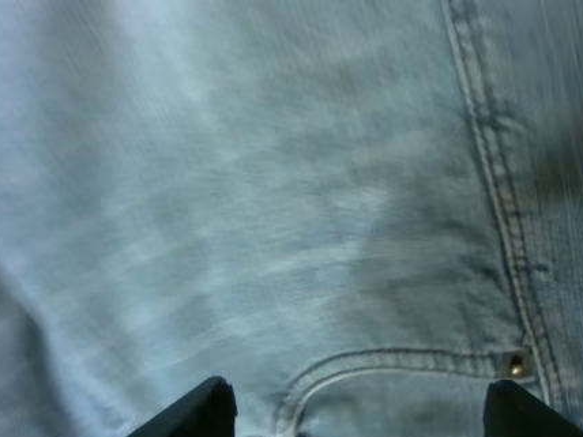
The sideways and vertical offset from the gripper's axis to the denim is 1 centimetre left and 2 centimetres up.
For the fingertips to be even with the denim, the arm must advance 7 centimetres.
